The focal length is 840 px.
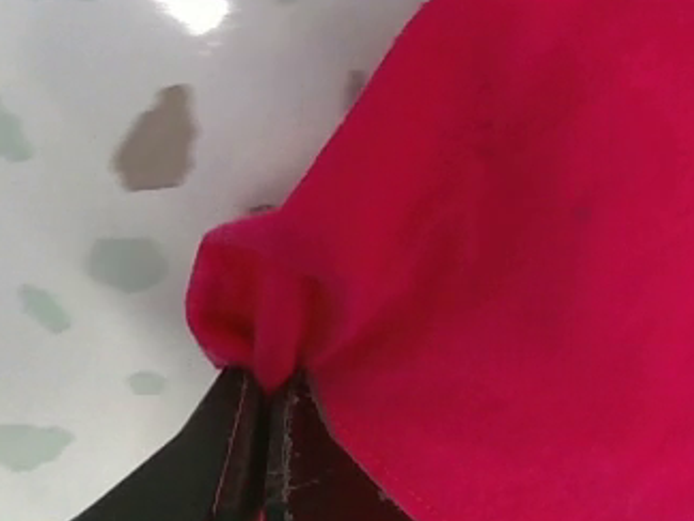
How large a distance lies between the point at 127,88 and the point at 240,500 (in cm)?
7.5

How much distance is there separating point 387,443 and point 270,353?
3.2 centimetres

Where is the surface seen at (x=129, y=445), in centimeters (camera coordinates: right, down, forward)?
(-4.4, 3.7, 16.7)

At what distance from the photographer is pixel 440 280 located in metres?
0.144

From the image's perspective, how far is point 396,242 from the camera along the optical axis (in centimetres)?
14.1

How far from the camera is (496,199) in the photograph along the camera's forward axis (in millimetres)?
137

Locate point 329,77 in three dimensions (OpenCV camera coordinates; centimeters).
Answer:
(-0.3, -2.9, 13.0)

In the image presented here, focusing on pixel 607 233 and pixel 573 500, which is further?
pixel 573 500

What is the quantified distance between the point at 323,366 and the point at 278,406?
3.0 cm

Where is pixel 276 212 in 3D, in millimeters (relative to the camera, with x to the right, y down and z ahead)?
(-12, -8, 140)

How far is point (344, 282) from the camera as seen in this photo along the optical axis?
143mm

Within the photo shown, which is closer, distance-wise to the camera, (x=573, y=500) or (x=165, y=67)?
(x=165, y=67)

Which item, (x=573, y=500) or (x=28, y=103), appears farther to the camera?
(x=573, y=500)

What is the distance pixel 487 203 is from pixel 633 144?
24mm

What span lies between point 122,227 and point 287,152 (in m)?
0.033

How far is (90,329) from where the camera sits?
15.6 centimetres

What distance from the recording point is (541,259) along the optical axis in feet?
0.458

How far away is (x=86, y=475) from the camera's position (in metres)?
0.172

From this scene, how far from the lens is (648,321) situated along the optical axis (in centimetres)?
14.2

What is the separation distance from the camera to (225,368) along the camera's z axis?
14.5cm

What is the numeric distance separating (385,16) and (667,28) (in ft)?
0.135
